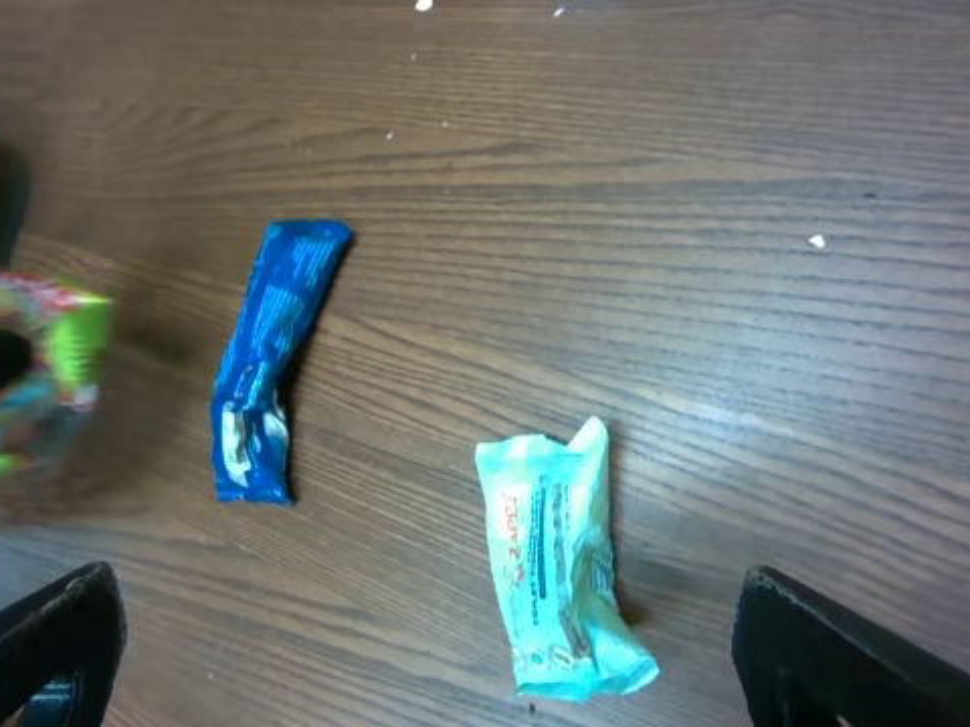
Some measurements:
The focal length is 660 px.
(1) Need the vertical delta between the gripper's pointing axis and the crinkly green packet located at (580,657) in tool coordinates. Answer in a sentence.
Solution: In the end effector frame, the vertical misalignment between the approach axis and the crinkly green packet located at (580,657) is 16.0 cm down.
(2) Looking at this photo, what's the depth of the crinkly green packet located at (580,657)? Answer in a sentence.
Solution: The camera depth at the crinkly green packet located at (580,657) is 27.8 cm.
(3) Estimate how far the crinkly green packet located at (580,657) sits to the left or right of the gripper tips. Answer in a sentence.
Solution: The left/right gap between the gripper fingers and the crinkly green packet located at (580,657) measures 6.6 cm right.
